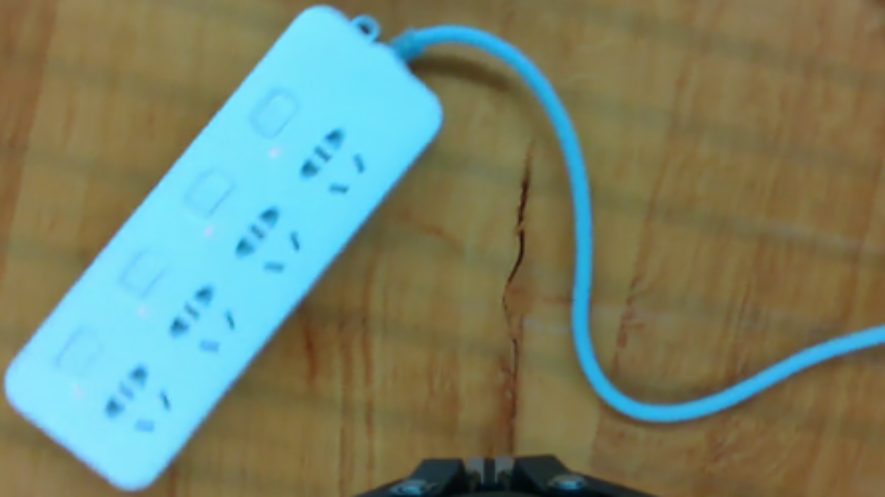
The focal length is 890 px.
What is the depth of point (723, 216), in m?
0.41
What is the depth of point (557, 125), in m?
0.39
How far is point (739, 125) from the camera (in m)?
0.41
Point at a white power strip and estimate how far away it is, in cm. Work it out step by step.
Location: (196, 282)
Edges: (63, 445), (387, 47)
Size in pixels = sqrt((387 - 63)^2 + (445 - 47)^2) = 513 px
Actual size ≈ 21.2 cm
Depth = focal length * actual size / size in pixels = 890 * 21.2 / 513 = 36.8 cm
